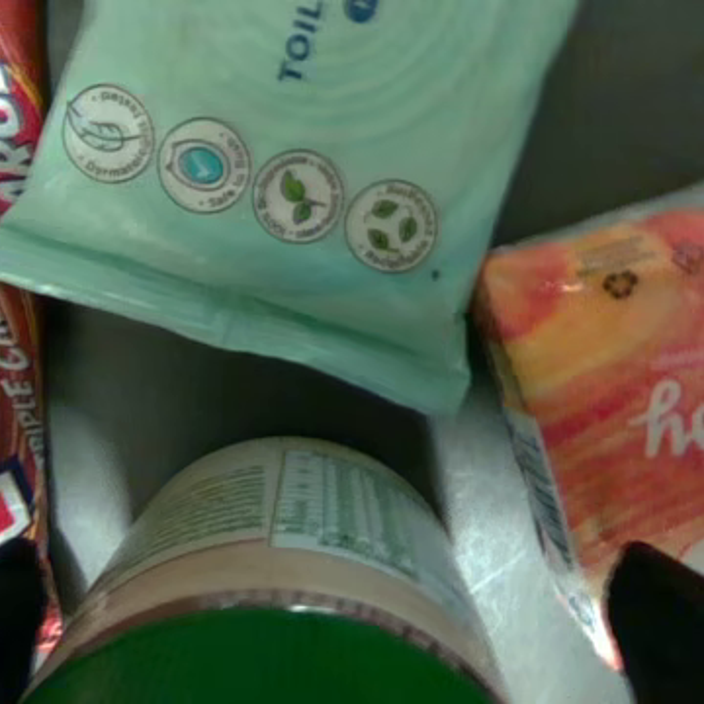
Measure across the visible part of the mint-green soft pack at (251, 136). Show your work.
True span ≈ 7.0 cm
Edge pixels: (61, 82), (498, 206)
Apparent span = √((498 - 61)² + (206 - 82)²) = 454 px
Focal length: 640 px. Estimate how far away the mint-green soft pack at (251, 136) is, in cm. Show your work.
Distance from the camera = focal length · true span / apparent span = 640 · 7.0 / 454 = 9.9 cm
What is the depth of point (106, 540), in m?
0.131
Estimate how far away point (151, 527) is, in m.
0.096
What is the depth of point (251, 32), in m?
0.095
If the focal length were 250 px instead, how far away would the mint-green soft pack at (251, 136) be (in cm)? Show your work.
Distance from the camera = focal length · true span / apparent span = 250 · 7.0 / 454 = 3.9 cm
